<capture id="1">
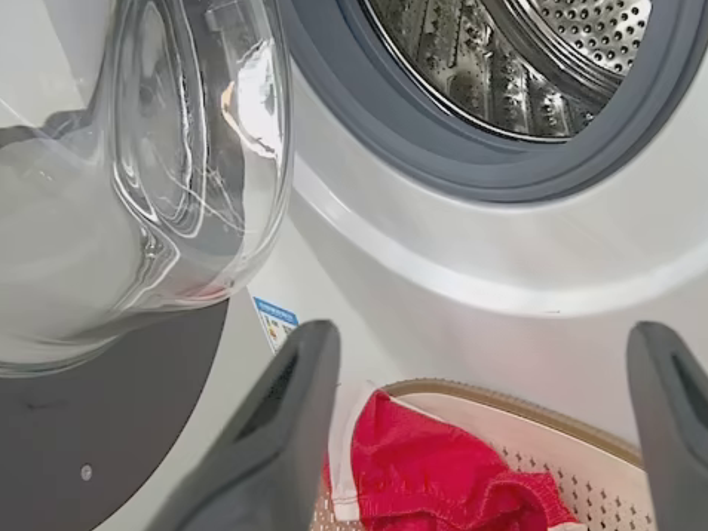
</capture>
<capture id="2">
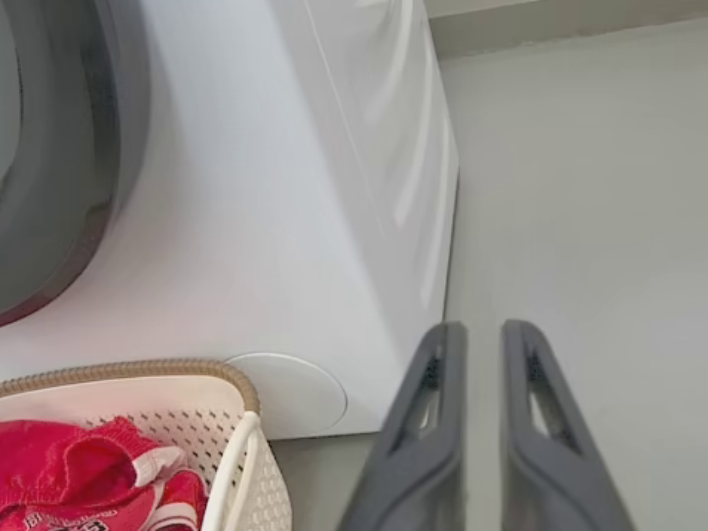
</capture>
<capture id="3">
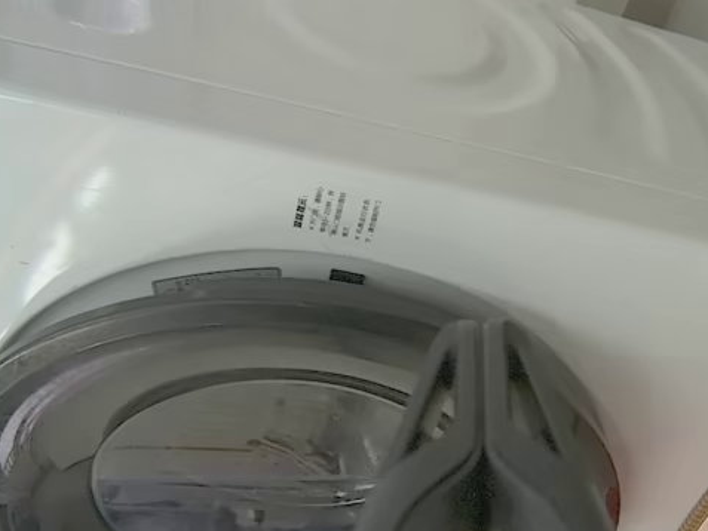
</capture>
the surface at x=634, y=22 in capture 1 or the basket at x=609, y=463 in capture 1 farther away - The surface at x=634, y=22 in capture 1
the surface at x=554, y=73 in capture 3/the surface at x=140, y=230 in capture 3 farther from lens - The surface at x=554, y=73 in capture 3
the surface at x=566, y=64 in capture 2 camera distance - 1157 mm
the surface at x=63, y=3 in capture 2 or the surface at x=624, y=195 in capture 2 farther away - The surface at x=624, y=195 in capture 2
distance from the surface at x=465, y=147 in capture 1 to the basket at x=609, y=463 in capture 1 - 258 mm
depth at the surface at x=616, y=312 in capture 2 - 712 mm
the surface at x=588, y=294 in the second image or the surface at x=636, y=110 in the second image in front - The surface at x=588, y=294 in the second image
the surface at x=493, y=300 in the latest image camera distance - 468 mm
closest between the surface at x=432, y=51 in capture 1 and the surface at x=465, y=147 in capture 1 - The surface at x=465, y=147 in capture 1
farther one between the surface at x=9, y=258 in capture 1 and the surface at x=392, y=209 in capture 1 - The surface at x=392, y=209 in capture 1
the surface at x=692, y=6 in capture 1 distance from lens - 345 mm
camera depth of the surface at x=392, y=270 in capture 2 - 590 mm
